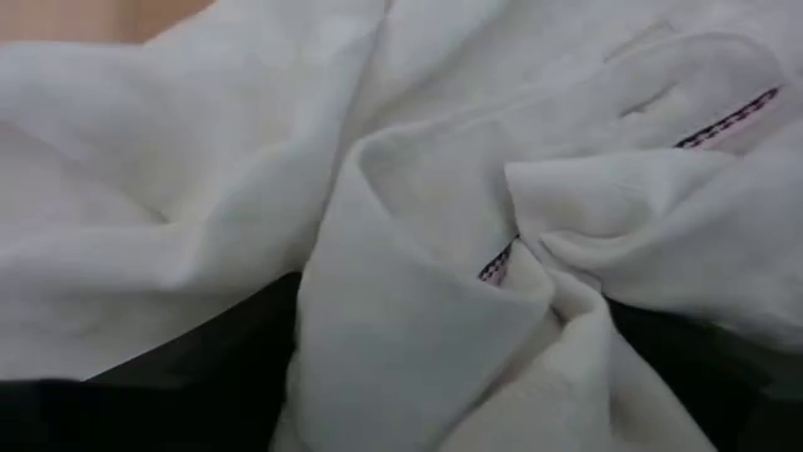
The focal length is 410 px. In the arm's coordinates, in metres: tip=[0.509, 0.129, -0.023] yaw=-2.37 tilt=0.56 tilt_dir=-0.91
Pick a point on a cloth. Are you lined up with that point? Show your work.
Cloth: pixel (414, 289)
Where the gripper would land: (442, 297)
Offset right in the picture ≈ -0.011 m
Offset up in the picture ≈ 0.001 m
Picture right, in the arm's axes = (cos(yaw), sin(yaw)) = (cos(-2.37), sin(-2.37)) = (-0.717, -0.697)
Picture up, in the arm's axes = (-sin(yaw), cos(yaw)) = (0.697, -0.717)
Move = offset right × picture right + offset up × picture up = -0.011 × (-0.717, -0.697) + 0.001 × (0.697, -0.717) = (0.009, 0.007) m
New position = tip + move = (0.509, 0.129) + (0.009, 0.007) = (0.518, 0.136) m
Length of the move = √(0.009² + 0.007²) = 0.011 m
Lined up (within 0.02 m)? 0.011 < 0.02, so yes
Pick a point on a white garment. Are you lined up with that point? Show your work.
White garment: pixel (502, 269)
Where the gripper would land: (442, 297)
Offset right in the picture ≈ 0.010 m
Offset up in the picture ≈ 0.006 m
Picture right, in the arm's axes = (cos(yaw), sin(yaw)) = (cos(-2.37), sin(-2.37)) = (-0.717, -0.697)
Picture up, in the arm's axes = (-sin(yaw), cos(yaw)) = (0.697, -0.717)
Move = offset right × picture right + offset up × picture up = 0.010 × (-0.717, -0.697) + 0.006 × (0.697, -0.717) = (-0.003, -0.011) m
New position = tip + move = (0.509, 0.129) + (-0.003, -0.011) = (0.506, 0.118) m
Length of the move = √((-0.003)² + (-0.011)²) = 0.011 m
Lined up (within 0.02 m)? 0.011 < 0.02, so yes
